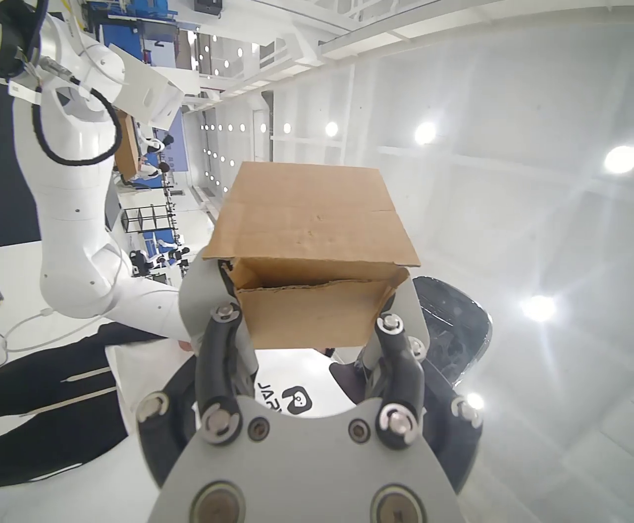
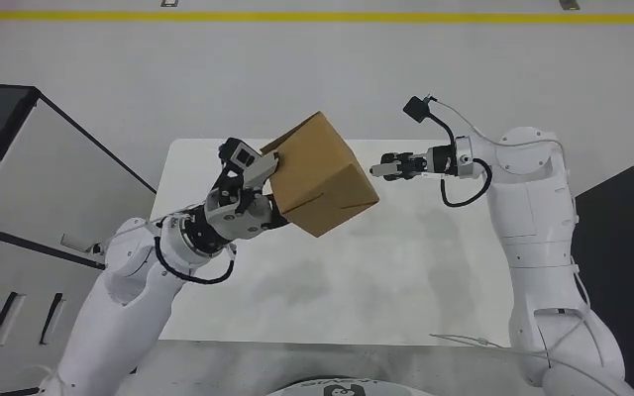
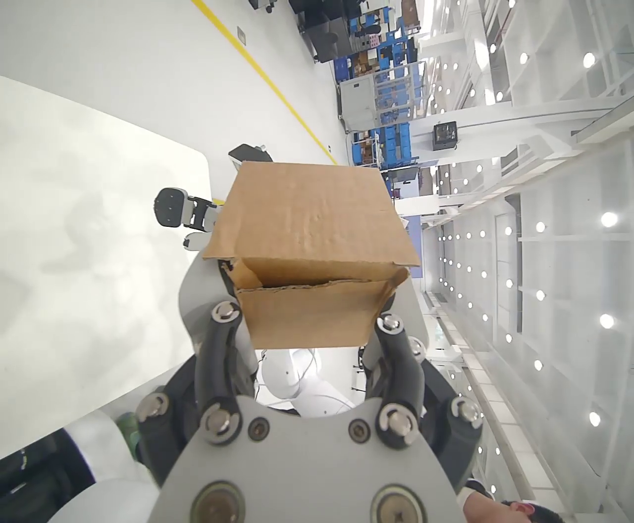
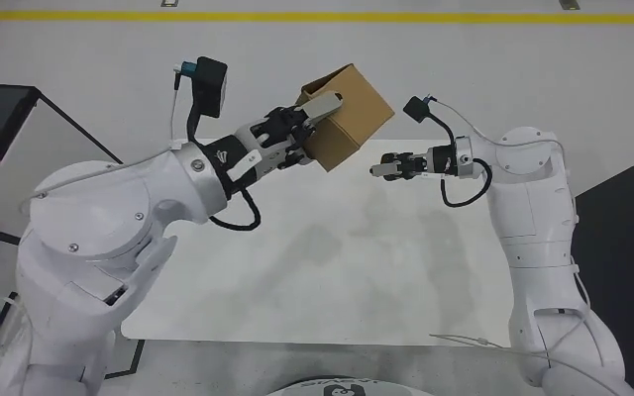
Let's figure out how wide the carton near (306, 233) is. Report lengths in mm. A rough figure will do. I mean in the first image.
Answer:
I'd estimate 87 millimetres.
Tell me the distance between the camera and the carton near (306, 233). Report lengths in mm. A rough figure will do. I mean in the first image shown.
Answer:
Estimated at 102 millimetres.
